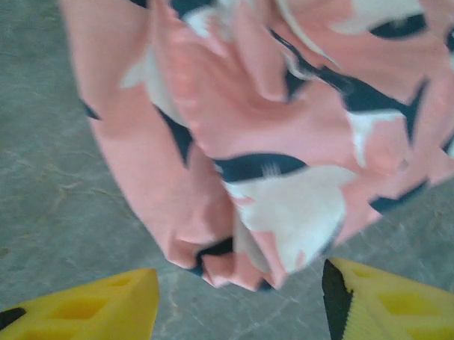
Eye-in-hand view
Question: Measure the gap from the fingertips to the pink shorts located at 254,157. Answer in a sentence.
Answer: The pink shorts located at 254,157 sits 0.080 m from the gripper's fingertips.

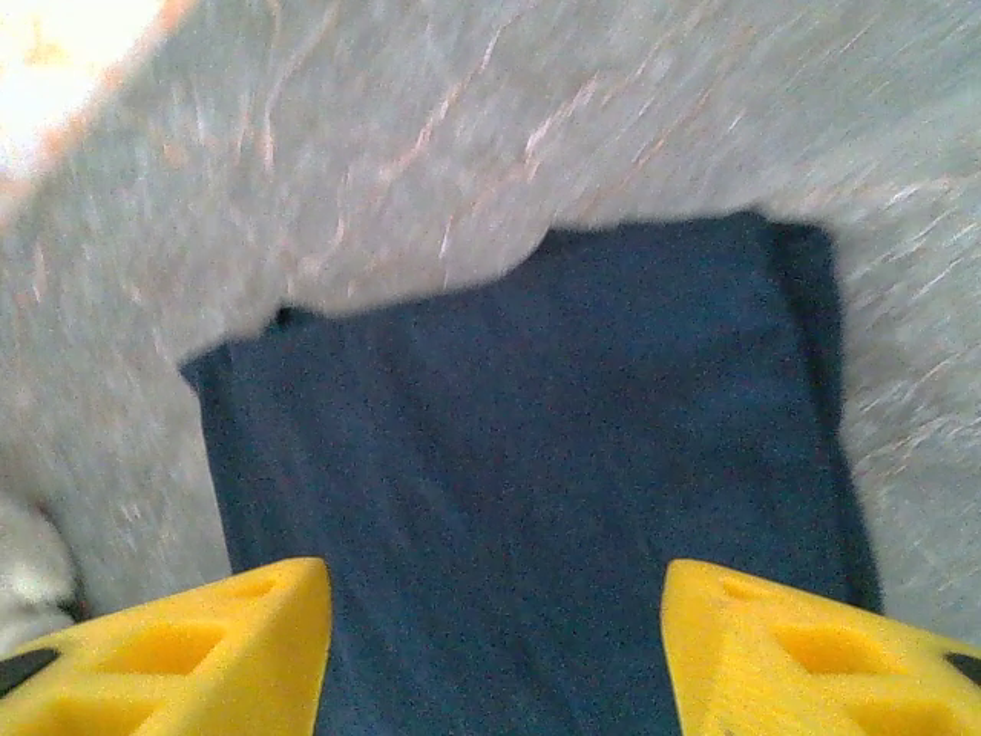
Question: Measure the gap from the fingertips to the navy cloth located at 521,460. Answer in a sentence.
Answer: The navy cloth located at 521,460 sits 0.107 m from the gripper's fingertips.

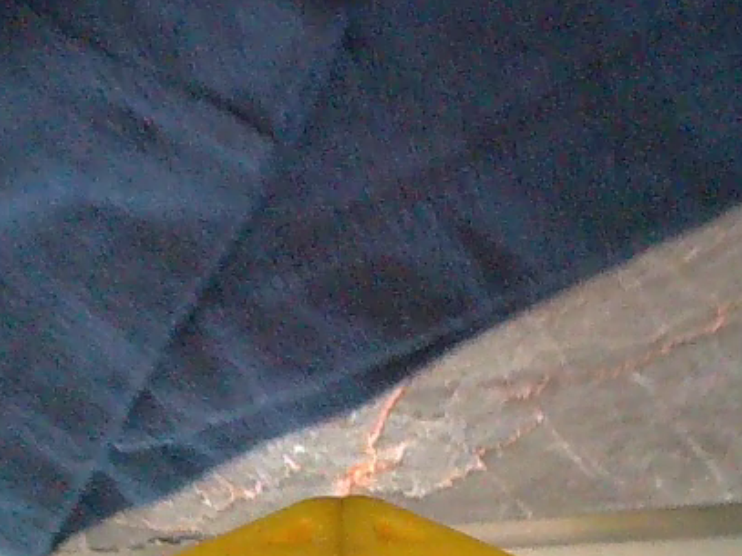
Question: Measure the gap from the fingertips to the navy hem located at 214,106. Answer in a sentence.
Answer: The navy hem located at 214,106 sits 0.063 m from the gripper's fingertips.

